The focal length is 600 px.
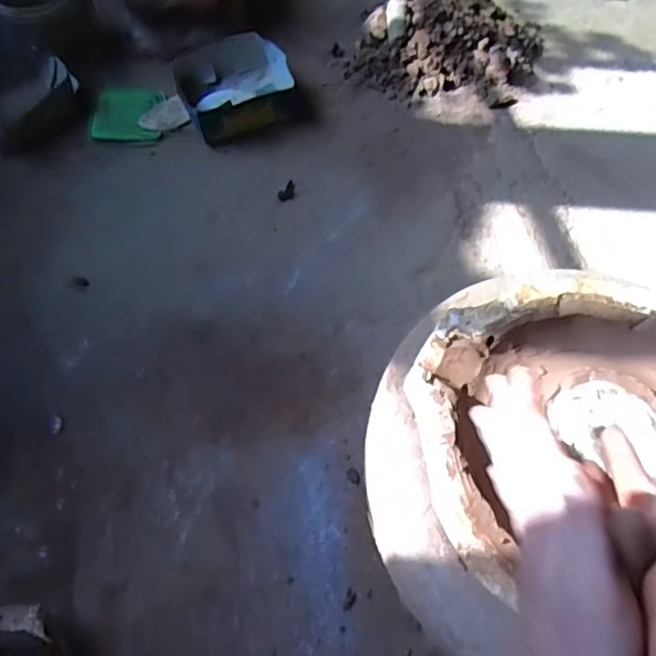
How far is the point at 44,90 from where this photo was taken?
1078 mm

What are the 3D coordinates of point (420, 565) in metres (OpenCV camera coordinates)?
(0.074, 0.192, 0.482)

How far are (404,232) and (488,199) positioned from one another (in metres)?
0.168

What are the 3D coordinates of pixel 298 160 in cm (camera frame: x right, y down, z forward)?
(-5.2, -29.7, 105.4)

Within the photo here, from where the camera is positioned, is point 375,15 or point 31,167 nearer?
point 31,167

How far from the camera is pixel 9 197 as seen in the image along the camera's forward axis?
0.991 metres

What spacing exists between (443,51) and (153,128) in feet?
1.862

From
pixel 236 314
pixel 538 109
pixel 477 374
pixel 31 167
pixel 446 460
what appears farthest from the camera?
pixel 538 109

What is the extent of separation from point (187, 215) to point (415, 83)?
0.519m

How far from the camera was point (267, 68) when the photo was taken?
45.75 inches

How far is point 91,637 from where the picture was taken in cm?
69.2

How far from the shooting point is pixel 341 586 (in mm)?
745

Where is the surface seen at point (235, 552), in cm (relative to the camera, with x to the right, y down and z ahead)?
(-11.6, 28.3, 75.1)

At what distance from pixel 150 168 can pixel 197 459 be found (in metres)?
0.525

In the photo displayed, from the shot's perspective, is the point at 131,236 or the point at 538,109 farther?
the point at 538,109

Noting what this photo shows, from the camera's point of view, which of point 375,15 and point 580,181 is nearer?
point 580,181

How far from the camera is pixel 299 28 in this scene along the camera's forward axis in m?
1.221

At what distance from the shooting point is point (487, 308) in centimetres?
51.6

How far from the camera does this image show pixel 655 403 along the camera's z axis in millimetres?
475

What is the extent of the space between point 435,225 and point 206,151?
1.387 ft

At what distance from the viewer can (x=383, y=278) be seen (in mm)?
959

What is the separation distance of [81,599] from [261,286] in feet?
1.639

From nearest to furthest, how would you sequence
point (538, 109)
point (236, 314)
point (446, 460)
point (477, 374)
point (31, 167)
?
point (446, 460) → point (477, 374) → point (236, 314) → point (31, 167) → point (538, 109)
